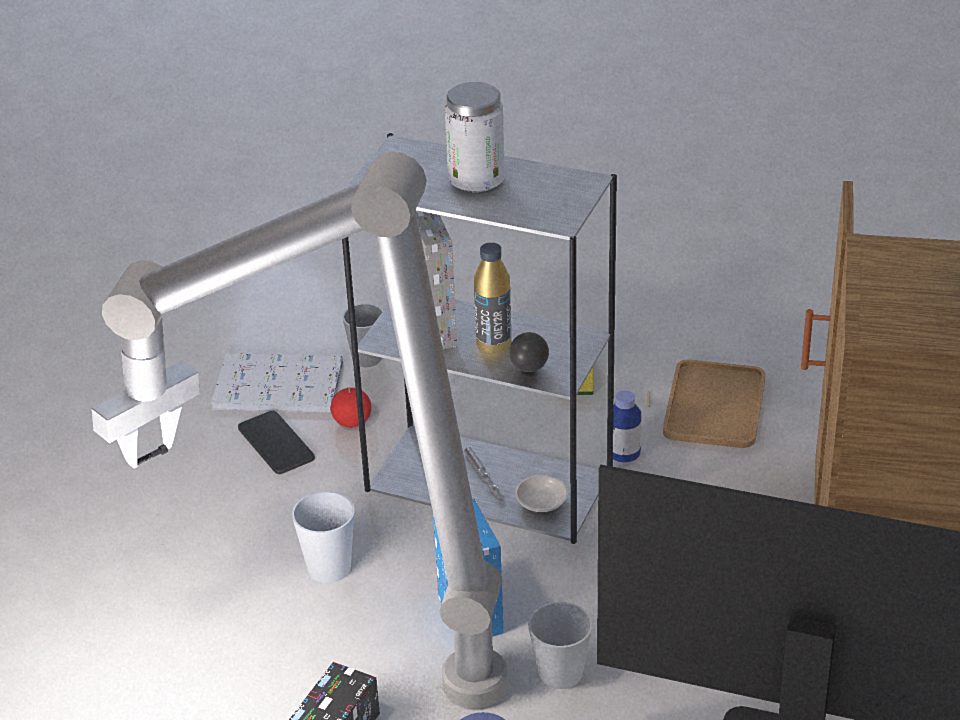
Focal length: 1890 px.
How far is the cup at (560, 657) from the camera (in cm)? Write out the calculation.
Physical size: about 11.5 cm
Opposite edges: (560, 602), (560, 688)
Apparent size = 688 - 602 = 86 px
Depth = focal length * physical size / apparent size = 1890 * 11.5 / 86 = 252.7 cm
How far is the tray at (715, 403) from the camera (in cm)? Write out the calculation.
Physical size: about 14.7 cm
Opposite edges: (669, 398), (760, 408)
Apparent size = sqrt((760 - 669)^2 + (408 - 398)^2) = 92 px
Depth = focal length * physical size / apparent size = 1890 * 14.7 / 92 = 302.0 cm
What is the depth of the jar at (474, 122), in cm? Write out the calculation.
Physical size: about 14.6 cm
Opposite edges: (473, 82), (476, 191)
Apparent size = sqrt((476 - 473)^2 + (191 - 82)^2) = 109 px
Depth = focal length * physical size / apparent size = 1890 * 14.6 / 109 = 253.2 cm
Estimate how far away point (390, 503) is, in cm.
287.0
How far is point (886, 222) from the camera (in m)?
3.443
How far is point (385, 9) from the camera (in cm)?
418.7
